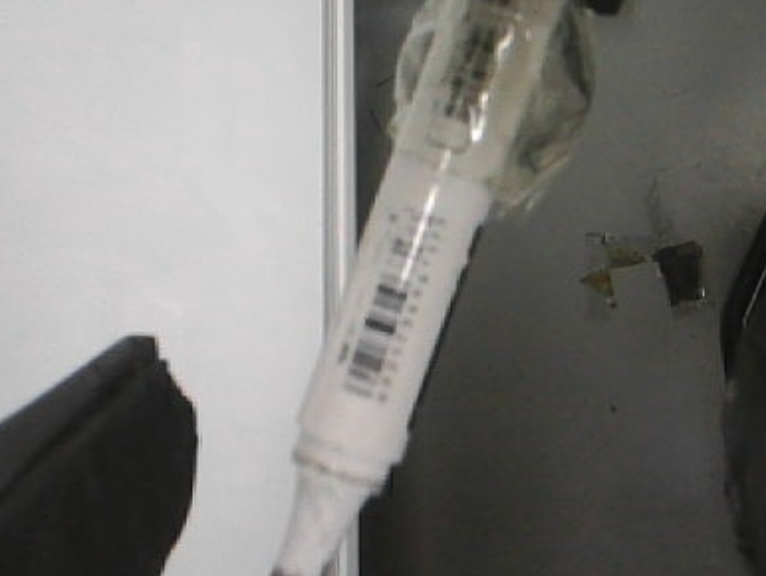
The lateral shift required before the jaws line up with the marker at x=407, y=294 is 6 mm left.
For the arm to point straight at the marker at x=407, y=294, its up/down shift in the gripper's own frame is 14 mm up.
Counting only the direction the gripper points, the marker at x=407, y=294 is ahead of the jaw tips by 19 mm.
